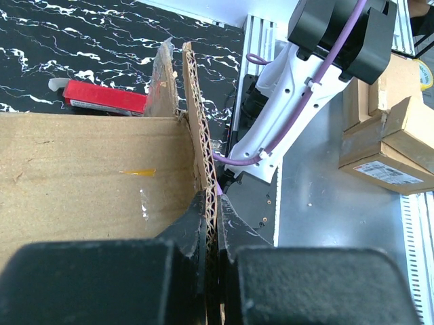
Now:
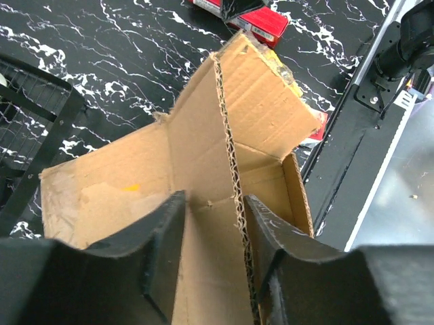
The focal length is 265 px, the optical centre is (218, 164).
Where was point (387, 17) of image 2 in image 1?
[241, 72]
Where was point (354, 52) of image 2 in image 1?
[223, 105]
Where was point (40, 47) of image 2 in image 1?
out of view
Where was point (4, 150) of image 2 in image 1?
out of view
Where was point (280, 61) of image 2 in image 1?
hidden
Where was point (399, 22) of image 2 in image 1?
[251, 74]
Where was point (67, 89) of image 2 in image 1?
out of view
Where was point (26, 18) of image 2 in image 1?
out of view
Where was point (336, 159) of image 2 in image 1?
[239, 197]
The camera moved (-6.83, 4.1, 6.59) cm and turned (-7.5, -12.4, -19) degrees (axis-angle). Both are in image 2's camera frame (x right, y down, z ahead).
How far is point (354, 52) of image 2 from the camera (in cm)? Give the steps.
Same point in image 1: (223, 105)
Lens distortion: small
With the camera's turn undone = (223, 105) rotated by (7.5, 12.4, 19) degrees = (309, 80)
Shift in x = 309 - 354 = -45 px
Pixels from centre = 309 - 218 = 91 px
Depth = (focal length * move right - pixels from centre * move ahead) / shift = (265 * (-6.83) - 91 * 6.59) / (-45) = (-1809.95 - 599.69) / (-45) = -2409.64 / (-45) = 53.5 cm
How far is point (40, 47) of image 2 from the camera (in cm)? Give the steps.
Same point in image 1: out of view, so can't triangulate
Depth: about 48.6 cm
